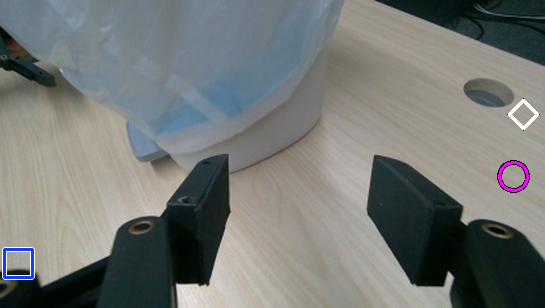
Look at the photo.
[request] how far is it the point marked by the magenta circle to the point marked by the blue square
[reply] Estimated: 45.3 cm.
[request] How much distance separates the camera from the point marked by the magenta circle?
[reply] Maybe 24.6 cm.
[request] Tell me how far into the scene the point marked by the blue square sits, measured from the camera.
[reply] The camera is 25.3 cm from the point marked by the blue square.
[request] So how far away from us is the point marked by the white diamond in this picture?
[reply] 28.4 cm from the camera.
